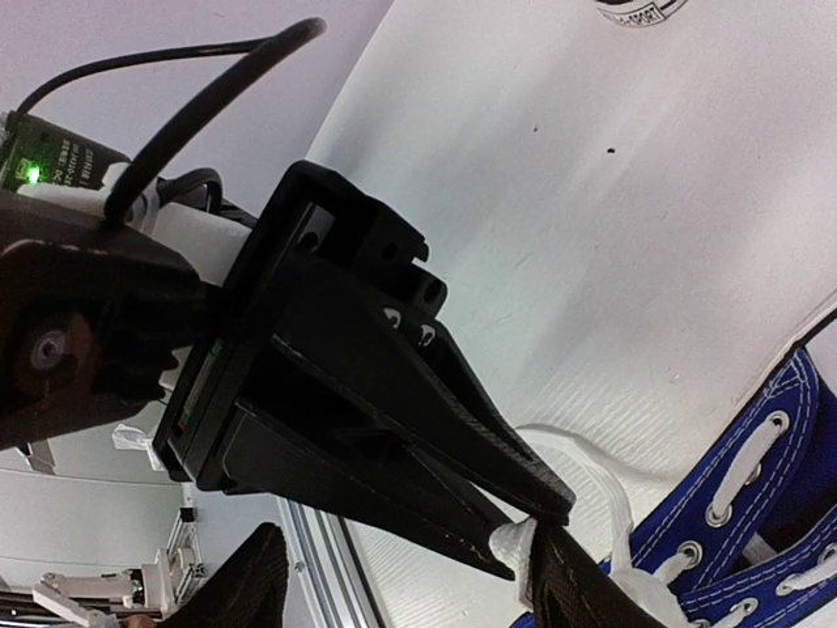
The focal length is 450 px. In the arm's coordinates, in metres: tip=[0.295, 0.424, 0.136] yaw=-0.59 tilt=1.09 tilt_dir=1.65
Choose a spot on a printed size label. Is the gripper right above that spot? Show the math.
Printed size label: pixel (646, 18)
Spot straight below the gripper: (421, 540)
Gap right in the picture ≈ 0.064 m
Gap up in the picture ≈ 0.239 m
Picture right, in the arm's axes = (cos(yaw), sin(yaw)) = (cos(-0.59), sin(-0.59)) = (0.831, -0.556)
Picture up, in the arm's axes = (-sin(yaw), cos(yaw)) = (0.556, 0.831)
Move = gap right · picture right + gap up · picture up = 0.064 · (0.831, -0.556) + 0.239 · (0.556, 0.831) = (0.186, 0.163) m
Target = tip + move = (0.295, 0.424) + (0.186, 0.163) = (0.481, 0.587) m
Length of the move = √(0.186² + 0.163²) = 0.247 m
Lined up (within 0.02 m)? 0.247 ≥ 0.02, so no
